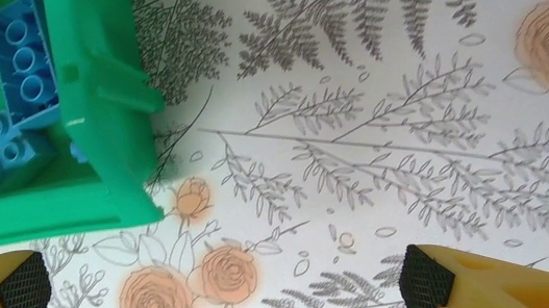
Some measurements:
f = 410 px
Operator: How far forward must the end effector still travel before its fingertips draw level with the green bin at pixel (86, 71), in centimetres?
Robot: 5.9 cm
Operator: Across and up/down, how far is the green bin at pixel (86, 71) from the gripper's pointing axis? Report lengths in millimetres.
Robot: 45 mm to the left and 27 mm up
